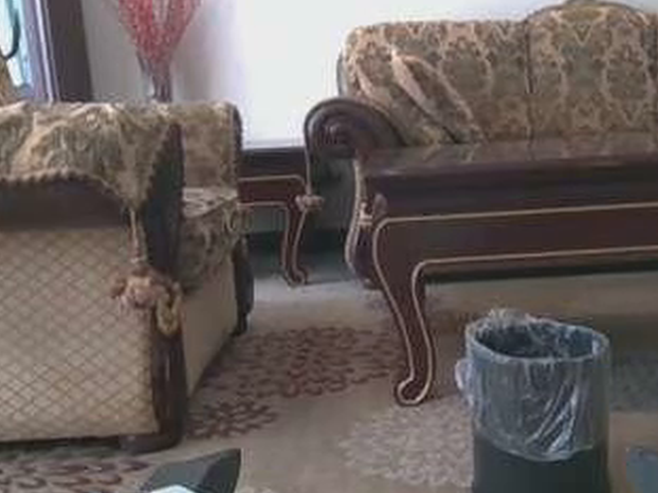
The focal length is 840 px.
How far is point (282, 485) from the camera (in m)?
1.444
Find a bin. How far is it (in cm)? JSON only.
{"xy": [538, 417], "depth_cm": 121.6}
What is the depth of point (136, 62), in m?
3.609
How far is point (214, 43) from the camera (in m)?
3.599
